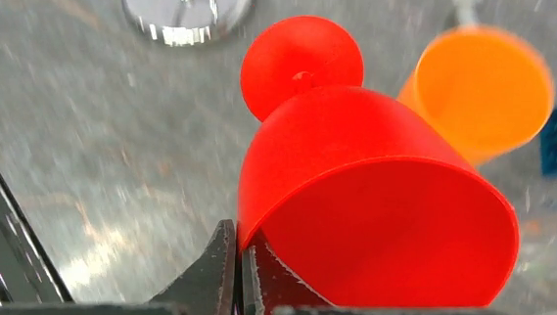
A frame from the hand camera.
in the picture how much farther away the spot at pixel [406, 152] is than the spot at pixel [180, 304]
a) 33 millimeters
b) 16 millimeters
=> a
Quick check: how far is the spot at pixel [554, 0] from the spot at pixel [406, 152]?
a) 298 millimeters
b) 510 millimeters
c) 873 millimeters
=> b
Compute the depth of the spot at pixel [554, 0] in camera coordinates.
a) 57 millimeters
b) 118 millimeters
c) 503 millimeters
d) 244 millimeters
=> c
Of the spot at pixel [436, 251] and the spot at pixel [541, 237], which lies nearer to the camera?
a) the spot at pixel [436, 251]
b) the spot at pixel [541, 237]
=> a
